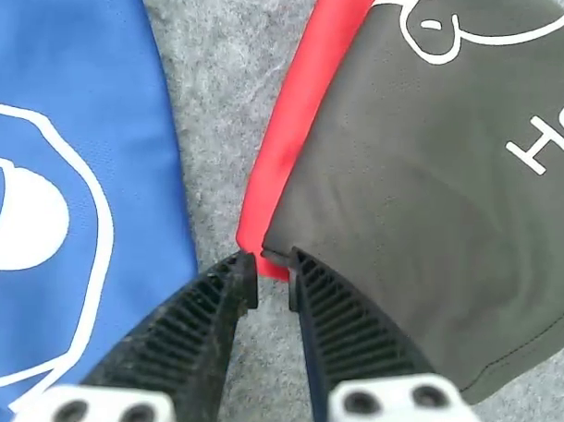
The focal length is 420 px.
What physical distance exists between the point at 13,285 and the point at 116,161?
0.06 meters

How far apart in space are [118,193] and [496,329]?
0.17 meters

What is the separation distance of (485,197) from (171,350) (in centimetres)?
14.1

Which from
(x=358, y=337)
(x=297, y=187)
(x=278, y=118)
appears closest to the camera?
(x=358, y=337)

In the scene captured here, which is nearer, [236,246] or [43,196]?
[43,196]

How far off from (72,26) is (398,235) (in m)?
0.15

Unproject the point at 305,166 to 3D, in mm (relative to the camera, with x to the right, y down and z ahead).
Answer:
(9, -16, 155)

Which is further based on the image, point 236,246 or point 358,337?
point 236,246

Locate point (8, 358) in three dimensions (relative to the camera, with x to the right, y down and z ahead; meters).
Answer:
(-0.104, 0.056, 0.159)

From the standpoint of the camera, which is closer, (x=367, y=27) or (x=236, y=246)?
(x=367, y=27)

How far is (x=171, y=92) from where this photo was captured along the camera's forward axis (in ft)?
0.56

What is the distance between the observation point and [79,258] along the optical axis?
16.7 centimetres

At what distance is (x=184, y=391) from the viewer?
81 mm

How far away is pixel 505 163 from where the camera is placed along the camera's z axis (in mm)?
175

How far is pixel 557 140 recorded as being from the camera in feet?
0.57

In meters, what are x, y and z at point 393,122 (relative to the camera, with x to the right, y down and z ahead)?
(0.042, -0.033, 0.157)

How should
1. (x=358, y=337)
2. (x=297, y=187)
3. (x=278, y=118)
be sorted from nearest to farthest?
(x=358, y=337), (x=297, y=187), (x=278, y=118)

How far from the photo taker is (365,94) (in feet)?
0.51

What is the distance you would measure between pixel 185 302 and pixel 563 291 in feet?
0.54

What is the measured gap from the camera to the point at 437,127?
0.16m

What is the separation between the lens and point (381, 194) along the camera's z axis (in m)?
0.16

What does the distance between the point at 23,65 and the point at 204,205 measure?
3.39 inches

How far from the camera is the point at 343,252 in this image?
157mm
